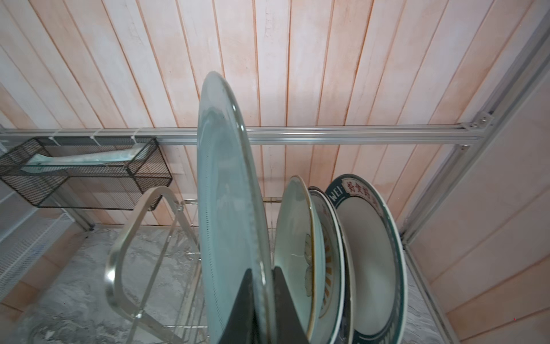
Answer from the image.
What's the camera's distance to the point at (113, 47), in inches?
15.9
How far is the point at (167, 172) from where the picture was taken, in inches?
23.5
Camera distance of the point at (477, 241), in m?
0.452
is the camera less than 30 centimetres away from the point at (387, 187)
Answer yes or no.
No.
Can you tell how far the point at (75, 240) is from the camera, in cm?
71.1
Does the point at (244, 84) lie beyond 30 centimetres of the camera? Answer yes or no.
Yes.
